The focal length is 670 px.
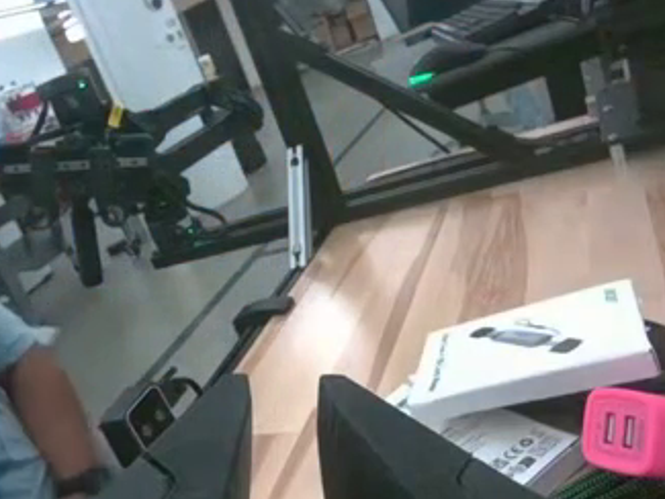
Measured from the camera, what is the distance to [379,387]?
463 mm

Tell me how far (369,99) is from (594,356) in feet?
1.605

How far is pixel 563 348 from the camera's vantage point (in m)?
0.347

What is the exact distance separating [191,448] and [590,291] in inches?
13.84

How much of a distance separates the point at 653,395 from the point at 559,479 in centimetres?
6.5

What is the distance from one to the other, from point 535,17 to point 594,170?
21.51 inches

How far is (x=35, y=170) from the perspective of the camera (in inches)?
28.39

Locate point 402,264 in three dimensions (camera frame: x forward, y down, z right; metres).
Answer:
(0.645, 0.015, 0.062)

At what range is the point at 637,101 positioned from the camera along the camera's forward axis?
700 mm

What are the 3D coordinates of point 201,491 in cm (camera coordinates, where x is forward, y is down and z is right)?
(6.4, 2.4, -1.3)

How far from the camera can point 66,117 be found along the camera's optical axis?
774mm

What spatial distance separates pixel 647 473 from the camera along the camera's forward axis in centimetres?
27.6

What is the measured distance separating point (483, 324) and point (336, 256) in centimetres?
33.4

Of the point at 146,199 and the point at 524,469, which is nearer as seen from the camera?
the point at 524,469

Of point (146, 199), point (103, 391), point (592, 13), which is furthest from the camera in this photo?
point (103, 391)

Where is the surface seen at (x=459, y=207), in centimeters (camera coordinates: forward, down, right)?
(74.0, -4.3, 13.0)

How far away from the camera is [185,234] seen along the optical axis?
0.908 m

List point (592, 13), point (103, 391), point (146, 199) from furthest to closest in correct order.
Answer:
point (103, 391)
point (146, 199)
point (592, 13)

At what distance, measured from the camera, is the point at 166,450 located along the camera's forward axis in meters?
0.073

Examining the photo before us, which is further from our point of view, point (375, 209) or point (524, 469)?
point (375, 209)

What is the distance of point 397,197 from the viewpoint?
2.606 ft

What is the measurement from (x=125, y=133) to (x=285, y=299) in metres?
0.323

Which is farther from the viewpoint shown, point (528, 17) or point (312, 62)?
point (528, 17)
